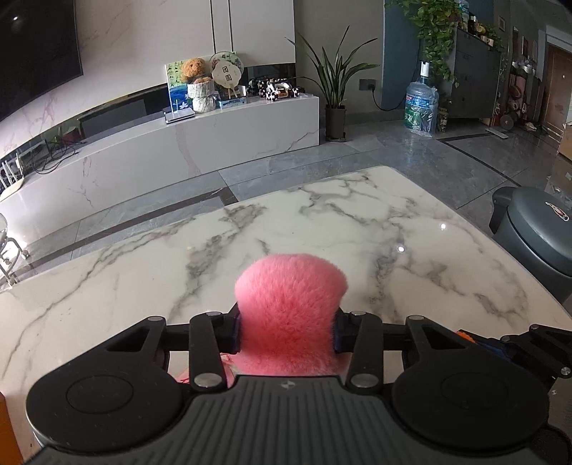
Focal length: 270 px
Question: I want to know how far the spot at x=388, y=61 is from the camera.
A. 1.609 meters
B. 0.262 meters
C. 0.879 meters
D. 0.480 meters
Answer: A

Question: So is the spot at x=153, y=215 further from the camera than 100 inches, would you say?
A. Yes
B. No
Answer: B

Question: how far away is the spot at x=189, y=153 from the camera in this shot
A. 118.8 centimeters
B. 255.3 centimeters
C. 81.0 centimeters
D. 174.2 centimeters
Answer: A

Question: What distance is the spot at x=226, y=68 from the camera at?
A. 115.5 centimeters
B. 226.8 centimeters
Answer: A

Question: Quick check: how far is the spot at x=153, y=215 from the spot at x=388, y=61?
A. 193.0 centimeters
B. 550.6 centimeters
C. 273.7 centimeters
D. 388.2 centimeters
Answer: A

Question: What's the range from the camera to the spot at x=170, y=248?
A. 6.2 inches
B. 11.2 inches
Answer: B

